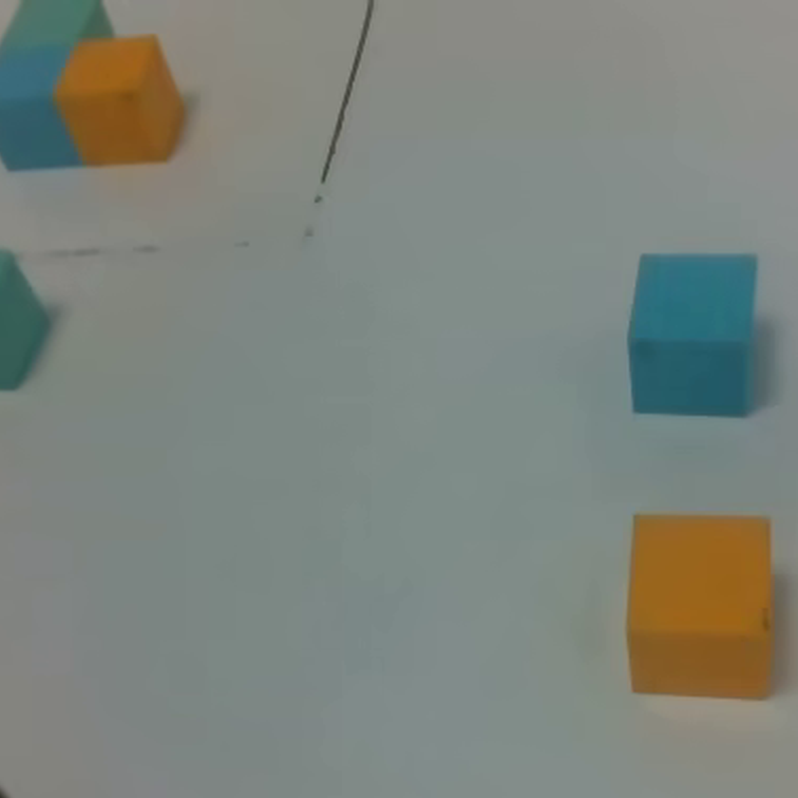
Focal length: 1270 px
The true width of the sky-blue block @ column 693, row 332 is 3.9 centimeters.
In this photo, of the orange block @ column 701, row 604 and the sky-blue block @ column 693, row 332, the more distant one is the sky-blue block.
The segment joining the sky-blue block @ column 693, row 332 and the orange block @ column 701, row 604 has a length of 10.0 centimeters.
